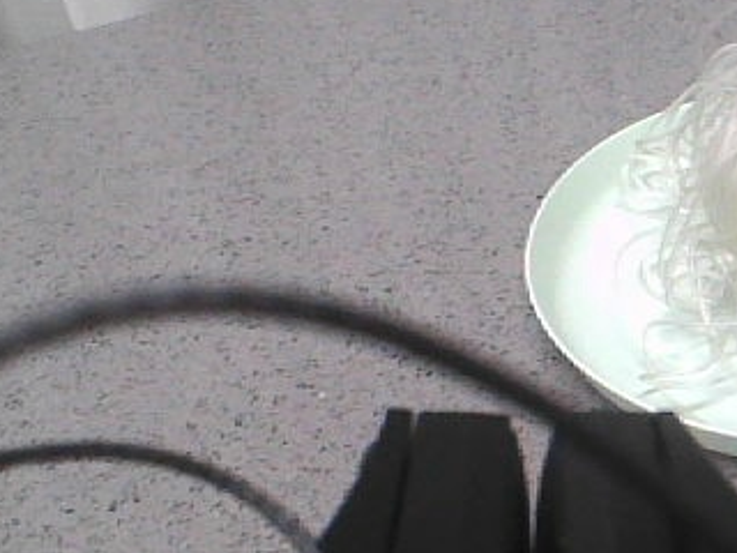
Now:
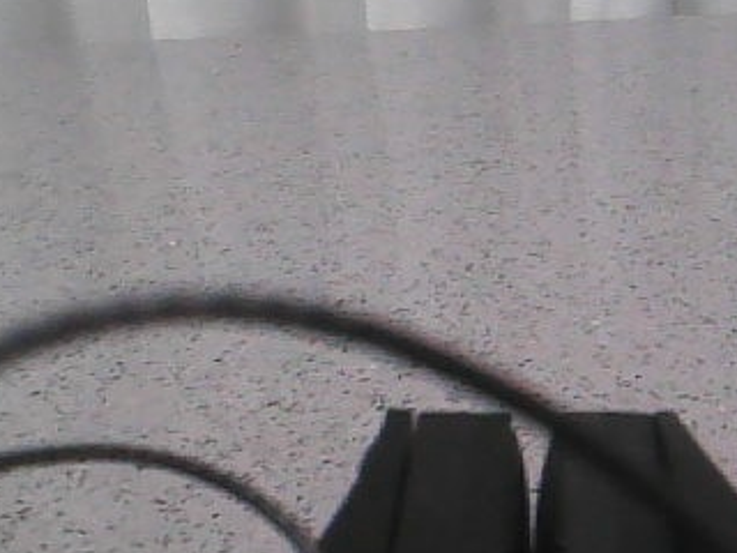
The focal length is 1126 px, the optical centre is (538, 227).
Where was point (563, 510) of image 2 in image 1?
on the gripper
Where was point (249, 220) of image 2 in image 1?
out of view
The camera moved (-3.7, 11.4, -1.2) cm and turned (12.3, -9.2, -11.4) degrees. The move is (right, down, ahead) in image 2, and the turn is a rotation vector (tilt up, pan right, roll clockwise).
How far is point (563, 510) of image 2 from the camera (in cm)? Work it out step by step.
In image 1: it moves with the camera, so can't triangulate
Estimated depth ≈ 10.0 cm
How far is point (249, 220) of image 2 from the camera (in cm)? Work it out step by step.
In image 1: out of view, so can't triangulate
Estimated depth ≈ 41.6 cm
